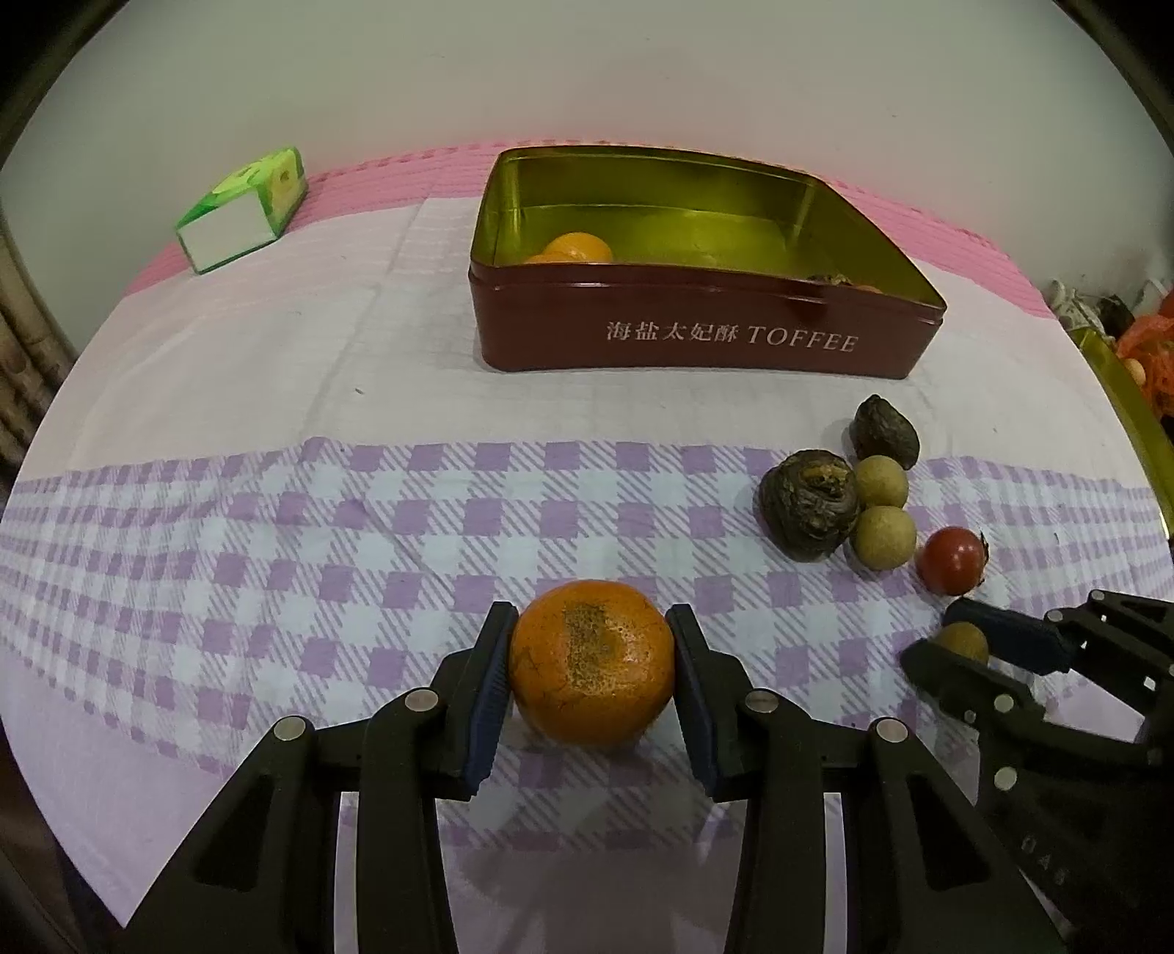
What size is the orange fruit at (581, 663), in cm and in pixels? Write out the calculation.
True size: about 3.8 cm
Edges: (508, 663), (673, 663)
Apparent size = 673 - 508 = 165 px
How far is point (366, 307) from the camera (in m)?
0.212
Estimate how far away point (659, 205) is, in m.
0.280
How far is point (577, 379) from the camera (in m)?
0.186
